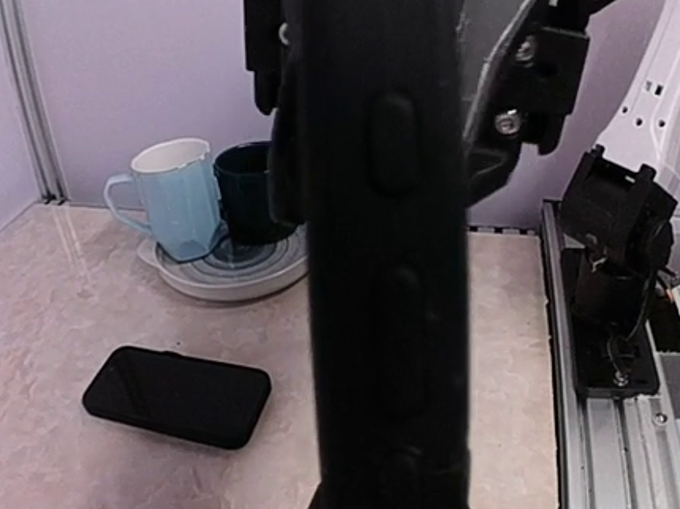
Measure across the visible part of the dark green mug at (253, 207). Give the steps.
Real size ~ 11.2 cm
Edges: (235, 148), (265, 245)
Size in pixels = sqrt((265 - 235)**2 + (245 - 148)**2) = 102 px
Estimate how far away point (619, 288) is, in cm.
42.4
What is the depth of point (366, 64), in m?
0.04
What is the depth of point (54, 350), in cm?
45.9
